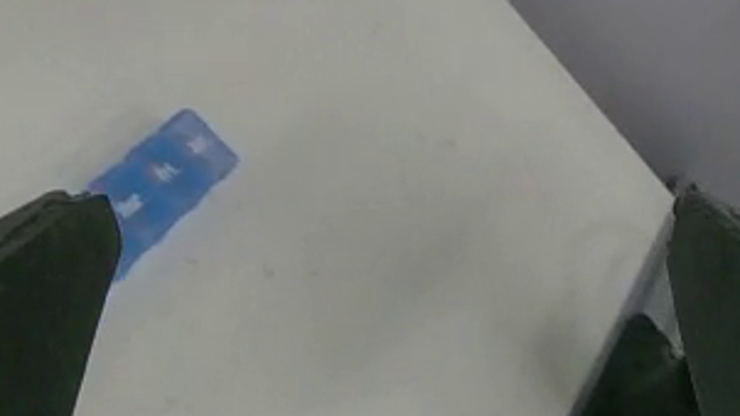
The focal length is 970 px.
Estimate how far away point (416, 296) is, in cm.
55.1
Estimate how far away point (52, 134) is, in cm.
45.7
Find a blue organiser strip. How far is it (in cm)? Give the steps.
Location: (165, 176)
Edges: (123, 160), (178, 219)
Span in the image = √((178 − 123)² + (219 − 160)²) = 81 px
Actual span ≈ 3.8 cm
Distance from the camera = focal length × actual span ÷ span in the image = 970 × 3.8 ÷ 81 = 45.5 cm
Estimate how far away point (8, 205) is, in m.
0.423
